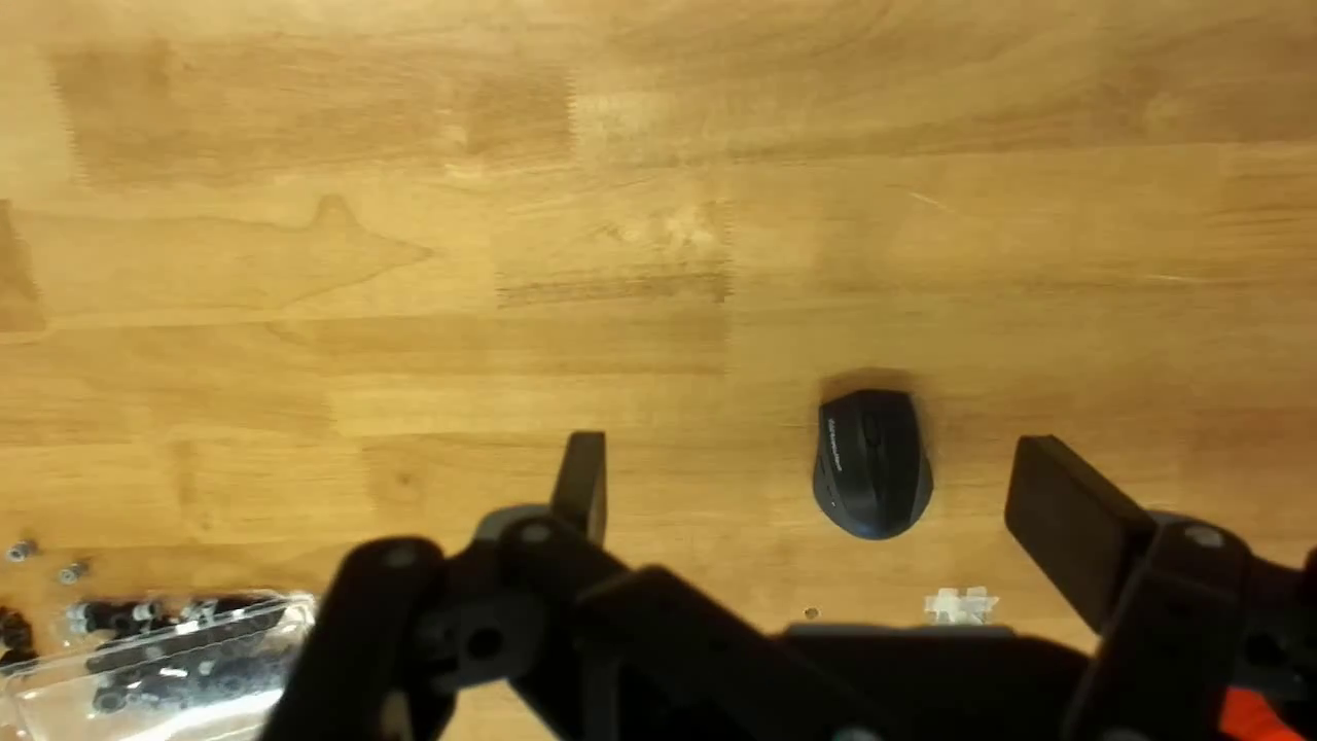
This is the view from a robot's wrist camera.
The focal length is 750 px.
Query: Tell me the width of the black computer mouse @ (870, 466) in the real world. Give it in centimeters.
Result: I'd estimate 6.5 cm.
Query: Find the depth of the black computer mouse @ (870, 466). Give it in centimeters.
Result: The black computer mouse @ (870, 466) sits about 43.5 cm away.
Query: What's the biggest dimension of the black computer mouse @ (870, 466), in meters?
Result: It's about 0.092 m long.
